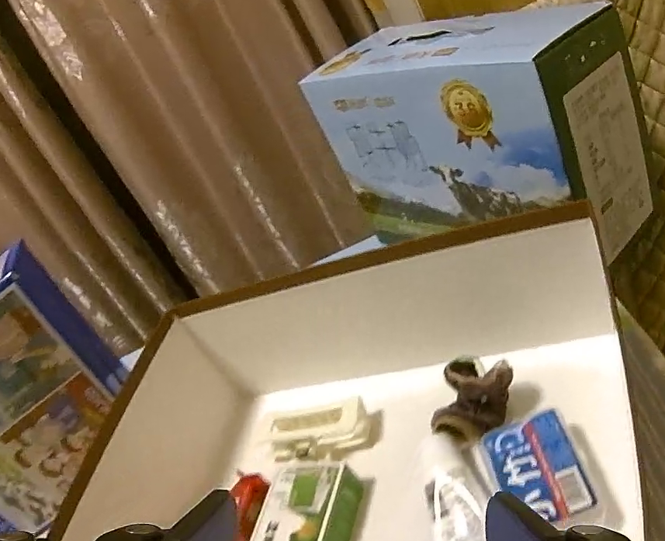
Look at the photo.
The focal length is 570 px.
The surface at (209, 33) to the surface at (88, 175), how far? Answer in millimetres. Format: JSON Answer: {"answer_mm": 490}
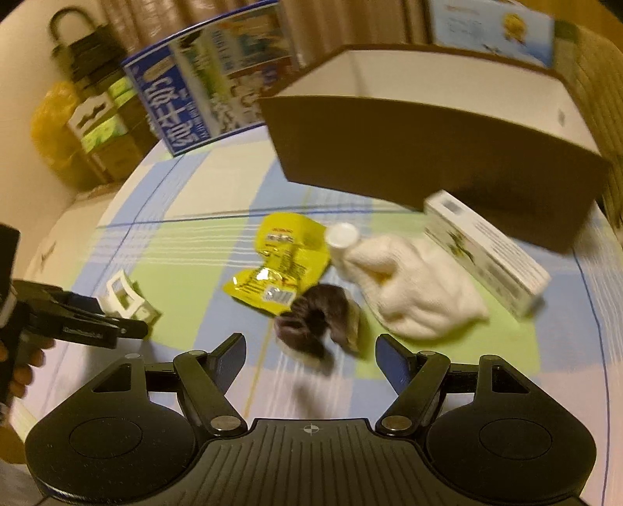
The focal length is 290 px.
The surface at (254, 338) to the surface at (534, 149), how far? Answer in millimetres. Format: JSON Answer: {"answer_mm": 273}
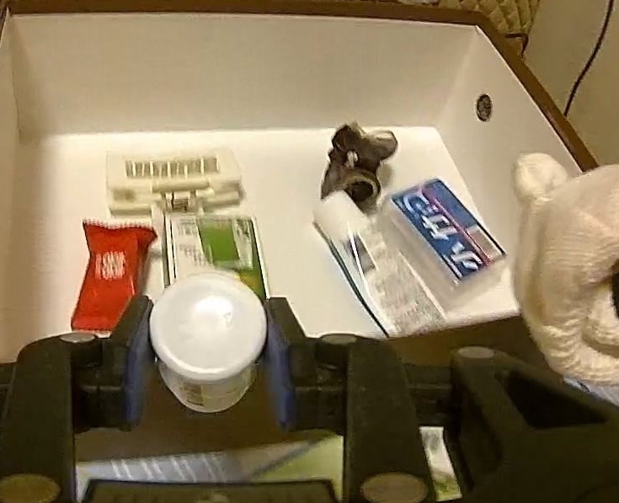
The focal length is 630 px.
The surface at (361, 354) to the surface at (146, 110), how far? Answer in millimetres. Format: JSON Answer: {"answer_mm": 362}
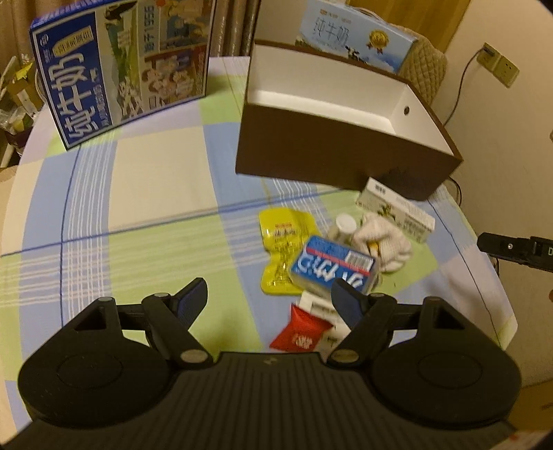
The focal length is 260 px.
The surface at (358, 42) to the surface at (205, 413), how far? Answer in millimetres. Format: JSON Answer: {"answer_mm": 659}
